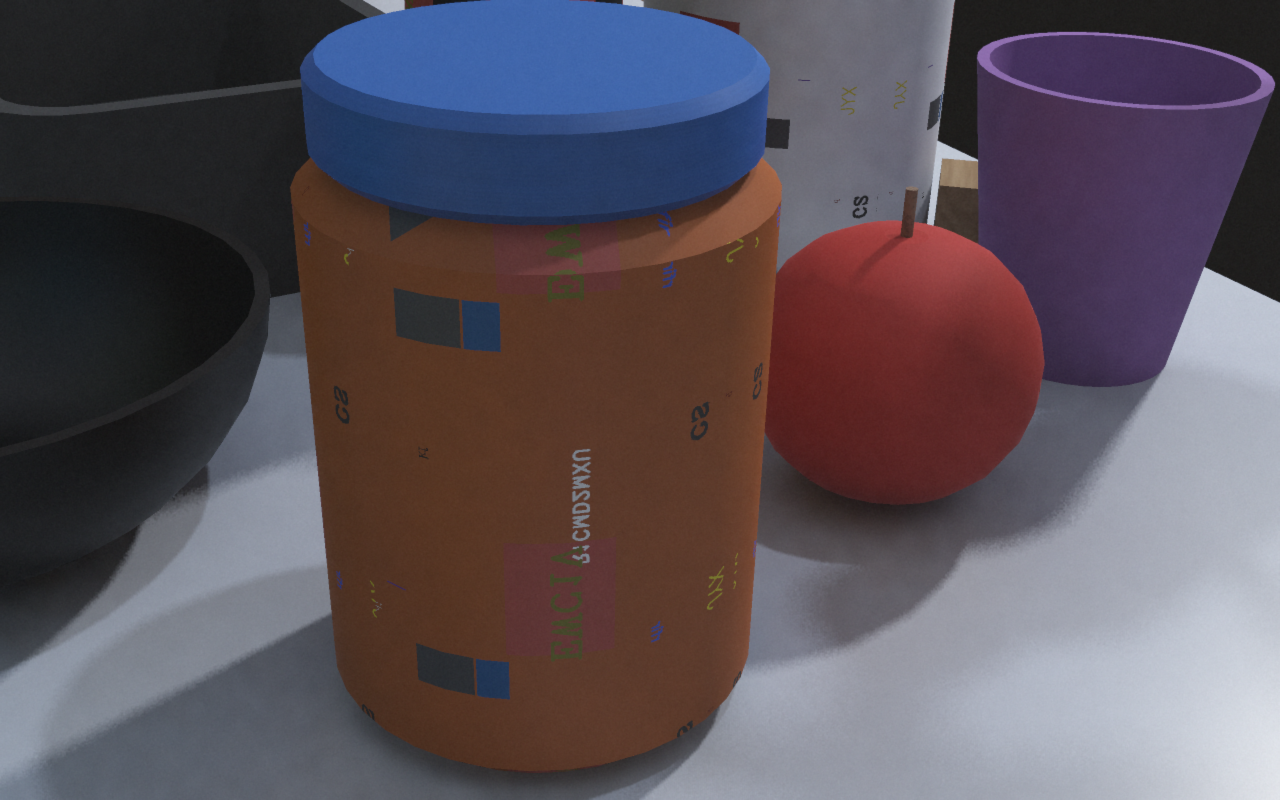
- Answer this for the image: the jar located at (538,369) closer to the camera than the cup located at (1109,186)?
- Yes.
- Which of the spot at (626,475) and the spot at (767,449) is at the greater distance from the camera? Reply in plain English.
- That's the spot at (767,449).
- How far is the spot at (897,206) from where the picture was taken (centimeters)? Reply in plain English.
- Close to 41 centimeters.
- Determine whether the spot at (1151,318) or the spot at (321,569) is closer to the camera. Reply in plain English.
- The nearer one is the spot at (321,569).
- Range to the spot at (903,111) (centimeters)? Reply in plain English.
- That's 40 centimeters.
